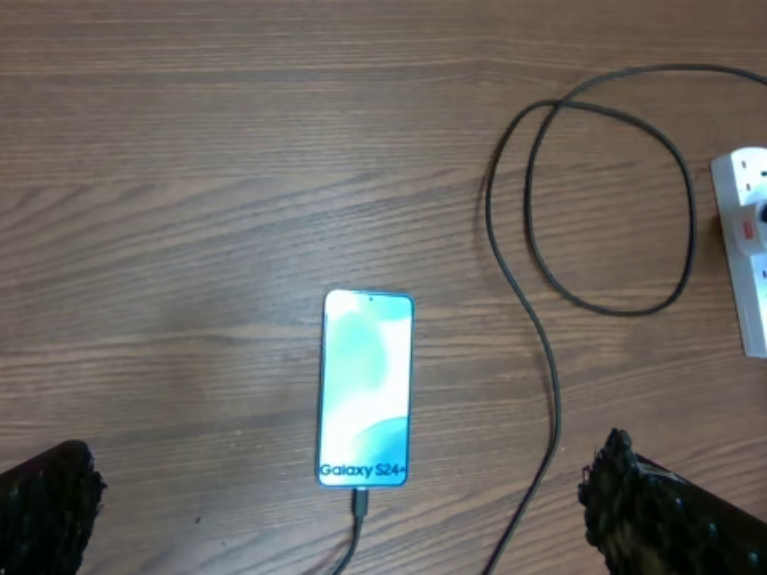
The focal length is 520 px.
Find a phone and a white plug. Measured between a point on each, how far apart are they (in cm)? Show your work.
Phone: pixel (368, 317), depth: about 43.2 cm
White plug: pixel (761, 246), depth: about 47.5 cm
Offset in the image plane: about 37.0 cm
Depth offset = 47.5 - 43.2 = 4.3 cm
Straight-line distance = sqrt(offset in the image plane^2 + depth offset^2) = sqrt(37.0^2 + 4.3^2) = 37.2 cm
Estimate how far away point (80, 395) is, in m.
0.39
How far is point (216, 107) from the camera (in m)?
0.43
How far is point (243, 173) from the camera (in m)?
0.43
